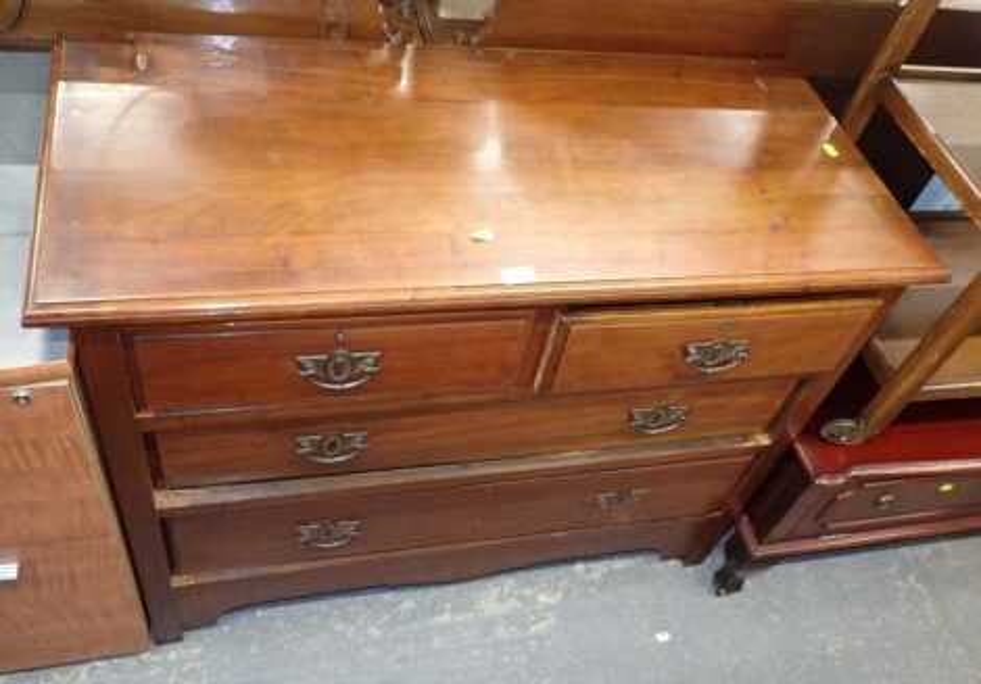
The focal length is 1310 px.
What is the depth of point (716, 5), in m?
1.926
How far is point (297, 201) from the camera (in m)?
1.618
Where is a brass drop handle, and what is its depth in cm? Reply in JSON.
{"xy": [339, 368], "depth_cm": 164.4}
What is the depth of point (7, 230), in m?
1.739
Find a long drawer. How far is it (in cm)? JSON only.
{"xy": [468, 436], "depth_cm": 186.8}
